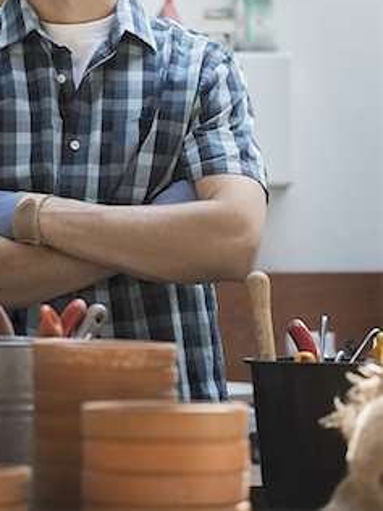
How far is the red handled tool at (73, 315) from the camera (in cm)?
211.3
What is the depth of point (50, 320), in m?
2.039
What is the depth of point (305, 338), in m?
2.395
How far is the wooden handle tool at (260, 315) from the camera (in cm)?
236.0
